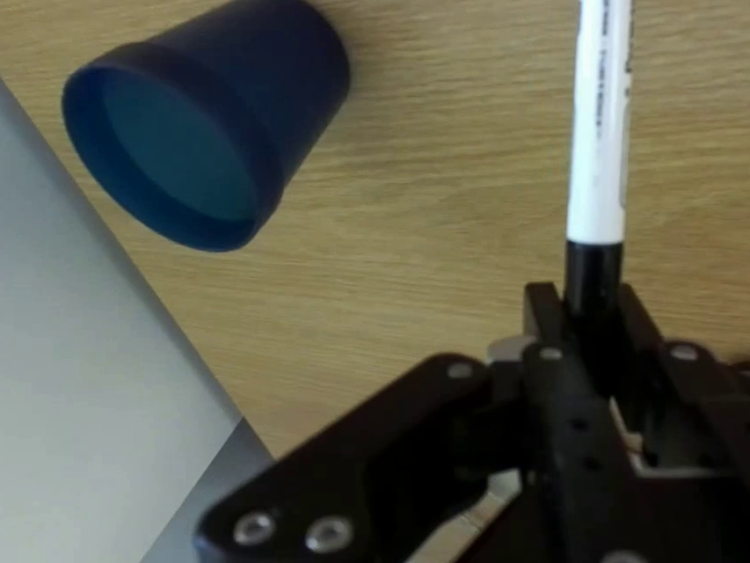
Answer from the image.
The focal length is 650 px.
**Of right or left, which half of the picture contains the dark blue cup?**
Left

**Should a rope on the dark blue cup be pulled leftwards to centre it in the frame?**
No

